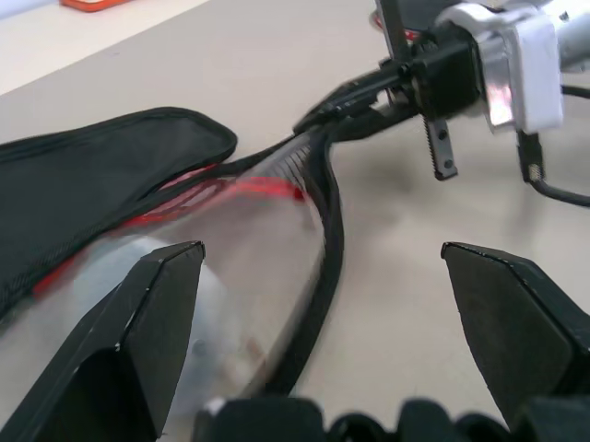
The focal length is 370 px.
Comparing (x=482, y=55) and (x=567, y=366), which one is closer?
(x=567, y=366)

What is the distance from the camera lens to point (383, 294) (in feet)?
0.68

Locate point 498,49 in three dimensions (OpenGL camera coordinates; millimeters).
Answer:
(93, 81, -166)

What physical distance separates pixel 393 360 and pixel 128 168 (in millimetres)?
228

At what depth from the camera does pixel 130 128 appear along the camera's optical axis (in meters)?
0.31

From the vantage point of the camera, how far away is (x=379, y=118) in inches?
8.17

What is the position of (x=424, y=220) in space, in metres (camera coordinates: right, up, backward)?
(0.087, 0.002, -0.246)

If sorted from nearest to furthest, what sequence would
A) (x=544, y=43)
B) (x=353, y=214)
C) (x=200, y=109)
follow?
(x=544, y=43) < (x=353, y=214) < (x=200, y=109)

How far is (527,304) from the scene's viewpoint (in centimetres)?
6.8

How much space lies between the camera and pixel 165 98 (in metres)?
0.35

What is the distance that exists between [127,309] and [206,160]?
9.09 inches

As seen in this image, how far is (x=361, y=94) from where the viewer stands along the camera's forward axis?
199 millimetres

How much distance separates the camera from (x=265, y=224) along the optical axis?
0.24 m

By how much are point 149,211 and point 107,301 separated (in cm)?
19.3

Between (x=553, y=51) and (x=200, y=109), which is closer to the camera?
(x=553, y=51)

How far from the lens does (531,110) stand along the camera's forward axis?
168mm

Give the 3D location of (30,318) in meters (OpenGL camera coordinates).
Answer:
(-0.142, -0.051, -0.193)

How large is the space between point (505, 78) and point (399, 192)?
10.5 cm

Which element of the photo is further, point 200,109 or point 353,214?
point 200,109

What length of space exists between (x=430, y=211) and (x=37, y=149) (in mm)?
308

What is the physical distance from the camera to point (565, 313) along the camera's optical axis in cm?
6.3

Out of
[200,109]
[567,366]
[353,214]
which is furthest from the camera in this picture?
[200,109]

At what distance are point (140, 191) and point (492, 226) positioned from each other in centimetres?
24.5
